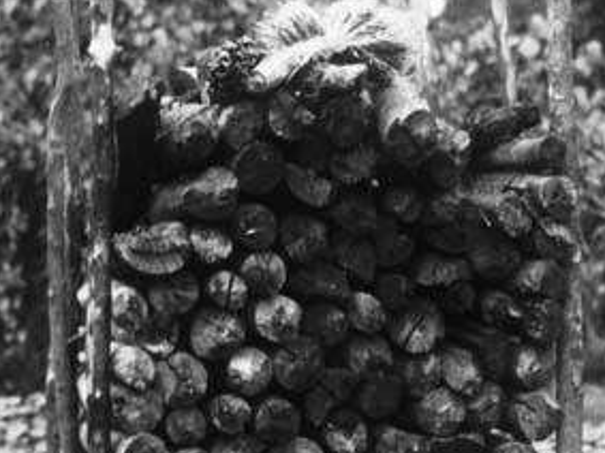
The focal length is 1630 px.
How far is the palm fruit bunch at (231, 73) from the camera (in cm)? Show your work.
Edges: (231, 39), (231, 102)
Physical size ~ 18.2 cm
Size in pixels = 102 - 39 = 63 px
Distance = focal length * physical size / size in pixels = 1630 * 18.2 / 63 = 470.9 cm
